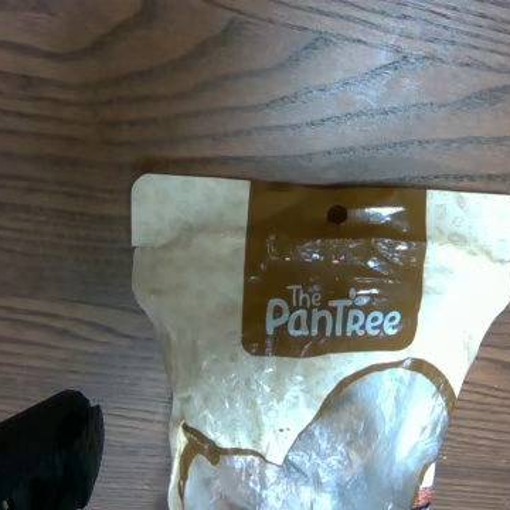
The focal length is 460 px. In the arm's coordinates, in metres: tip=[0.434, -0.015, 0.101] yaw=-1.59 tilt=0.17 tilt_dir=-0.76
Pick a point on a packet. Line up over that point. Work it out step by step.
Packet: pixel (322, 292)
Spot straight below the gripper: (286, 277)
Error right in the picture ≈ 0.013 m
Error up in the picture ≈ -0.006 m
Picture right, in the arm's axes = (cos(yaw), sin(yaw)) = (cos(-1.59), sin(-1.59)) = (-0.019, -1.000)
Picture up, in the arm's axes = (-sin(yaw), cos(yaw)) = (1.000, -0.019)
Move = error right × picture right + error up × picture up = 0.013 × (-0.019, -1.000) + (-0.006) × (1.000, -0.019) = (-0.006, -0.013) m
New position = tip + move = (0.434, -0.015) + (-0.006, -0.013) = (0.428, -0.028) m
Length of the move = √((-0.006)² + (-0.013)²) = 0.014 m
Lined up already (within 0.02 m)? 0.014 < 0.02, so yes
